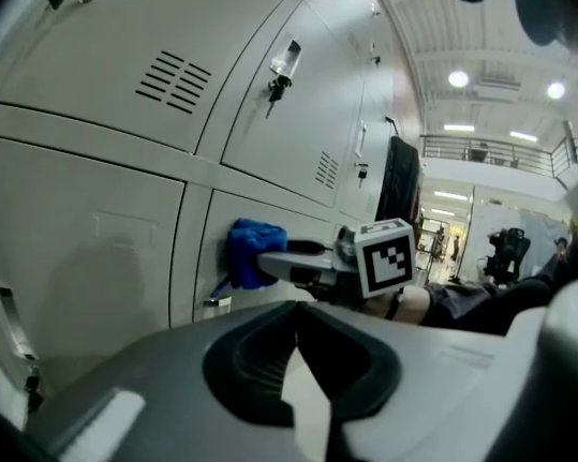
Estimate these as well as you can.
(1) If you measured straight from the point at 273,256 to the point at 159,231 with a ruler, what would you get? Give it in cm. Round it.
Solution: 13
(2) need distance the point at 223,109 to the point at 190,240
Give it in cm. Round it.
Solution: 16
(3) From the viewpoint of this shot, is the point at 271,200 under 30 cm away? Answer yes or no.
Solution: yes
(4) I need to know which of the point at 190,240 and the point at 336,199 is farther from the camera.
Solution: point at 336,199
(5) What is the direct line distance between the point at 332,108 and the point at 336,199? Give it in cm. Round it.
Solution: 21
(6) If you measured from the camera, how much farther would the point at 332,108 be than the point at 159,231? Give it in cm. Round it.
Solution: 15
